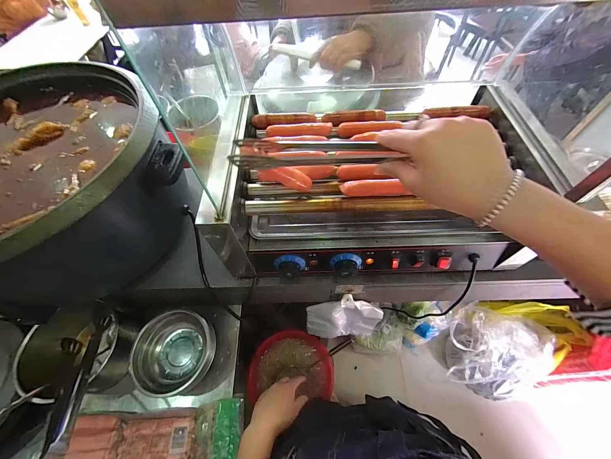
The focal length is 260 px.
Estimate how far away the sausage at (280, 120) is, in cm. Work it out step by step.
Opposite edges: (251, 122), (317, 118)
Actual size ≈ 13.1 cm
Size in pixels = √((317 - 251)² + (122 - 118)²) = 66 px
Distance from the camera = focal length · actual size / size in pixels = 260 · 13.1 / 66 = 51.6 cm
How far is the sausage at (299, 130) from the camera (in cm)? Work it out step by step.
Opposite edges: (265, 130), (332, 129)
Actual size ≈ 12.8 cm
Size in pixels = √((332 - 265)² + (130 - 129)²) = 67 px
Distance from the camera = focal length · actual size / size in pixels = 260 · 12.8 / 67 = 49.7 cm
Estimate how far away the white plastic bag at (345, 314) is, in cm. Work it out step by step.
Opposite edges: (306, 319), (384, 312)
Actual size ≈ 20.0 cm
Size in pixels = √((384 - 306)² + (319 - 312)²) = 78 px
Distance from the camera = focal length · actual size / size in pixels = 260 · 20.0 / 78 = 66.7 cm
